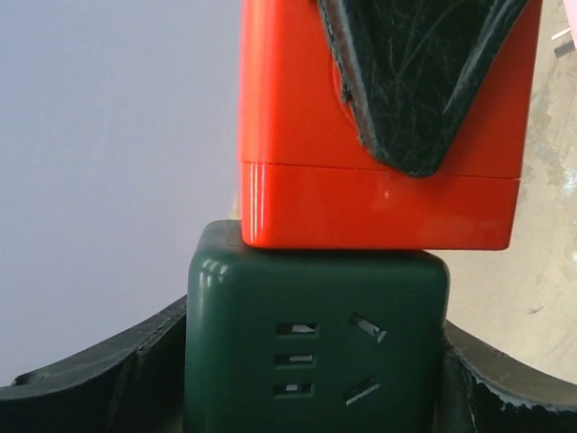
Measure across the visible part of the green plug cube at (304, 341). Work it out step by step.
True size ~ 5.8 cm
Edge pixels: (186, 338), (443, 346)
Size in the image = sqrt((443 - 186)**2 + (346 - 338)**2) = 257 px
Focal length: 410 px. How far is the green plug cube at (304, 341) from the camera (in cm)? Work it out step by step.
Distance = focal length * true size / size in the image = 410 * 5.8 / 257 = 9.3 cm
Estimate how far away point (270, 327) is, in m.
0.085
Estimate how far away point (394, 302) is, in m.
0.089
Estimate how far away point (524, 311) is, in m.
0.343
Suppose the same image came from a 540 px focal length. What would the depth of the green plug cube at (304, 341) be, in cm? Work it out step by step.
Distance = focal length * true size / size in the image = 540 * 5.8 / 257 = 12.2 cm
